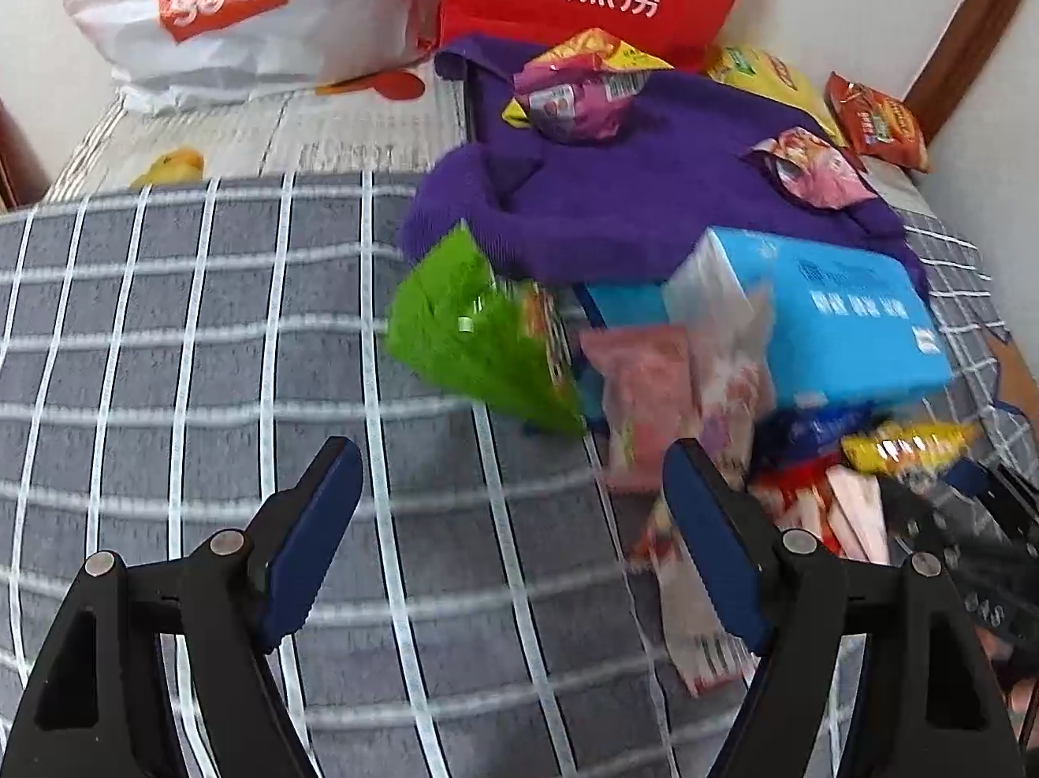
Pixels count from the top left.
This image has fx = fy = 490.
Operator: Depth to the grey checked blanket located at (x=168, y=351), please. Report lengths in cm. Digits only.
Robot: 17.5
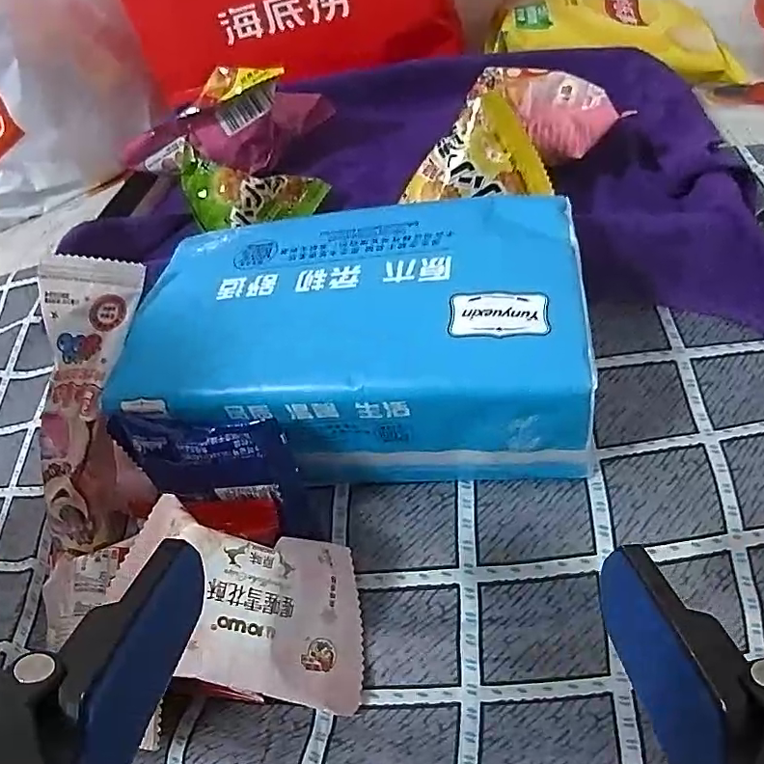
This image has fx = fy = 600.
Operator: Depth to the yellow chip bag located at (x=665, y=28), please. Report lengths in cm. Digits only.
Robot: 34.2
